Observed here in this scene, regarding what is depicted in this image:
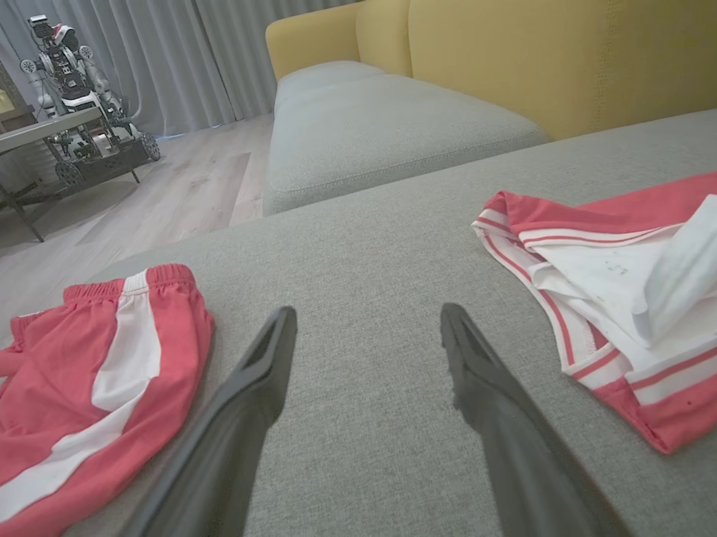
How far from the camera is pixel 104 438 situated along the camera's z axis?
20.7 cm

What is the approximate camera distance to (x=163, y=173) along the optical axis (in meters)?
2.365

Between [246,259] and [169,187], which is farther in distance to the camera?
[169,187]

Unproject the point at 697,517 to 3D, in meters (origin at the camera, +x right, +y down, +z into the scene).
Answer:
(0.147, 0.108, 0.148)

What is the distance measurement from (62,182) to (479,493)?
3178 mm

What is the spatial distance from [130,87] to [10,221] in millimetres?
1708

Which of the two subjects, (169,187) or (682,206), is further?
(169,187)

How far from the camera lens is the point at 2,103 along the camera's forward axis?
88.82 inches

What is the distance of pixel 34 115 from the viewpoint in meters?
2.465

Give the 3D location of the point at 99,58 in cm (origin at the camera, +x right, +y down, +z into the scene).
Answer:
(-224.4, -182.3, 304.8)

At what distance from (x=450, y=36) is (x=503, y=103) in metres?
0.345

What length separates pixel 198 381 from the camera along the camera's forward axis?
23.9cm

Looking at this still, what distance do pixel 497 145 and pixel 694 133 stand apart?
0.325 meters

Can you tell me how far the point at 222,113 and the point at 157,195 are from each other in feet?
6.039

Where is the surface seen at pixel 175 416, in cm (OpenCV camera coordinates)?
(-10.7, 8.7, 21.5)

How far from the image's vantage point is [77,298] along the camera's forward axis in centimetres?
26.8

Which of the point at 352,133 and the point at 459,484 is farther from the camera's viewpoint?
the point at 352,133

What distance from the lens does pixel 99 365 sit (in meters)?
0.230

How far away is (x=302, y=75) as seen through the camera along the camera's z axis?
2093 millimetres

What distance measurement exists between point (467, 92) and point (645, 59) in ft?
1.728

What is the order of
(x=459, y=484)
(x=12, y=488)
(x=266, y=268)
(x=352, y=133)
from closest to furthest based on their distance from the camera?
1. (x=459, y=484)
2. (x=12, y=488)
3. (x=266, y=268)
4. (x=352, y=133)

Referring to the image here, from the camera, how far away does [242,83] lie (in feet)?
11.037

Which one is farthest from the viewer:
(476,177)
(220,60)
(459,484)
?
(220,60)
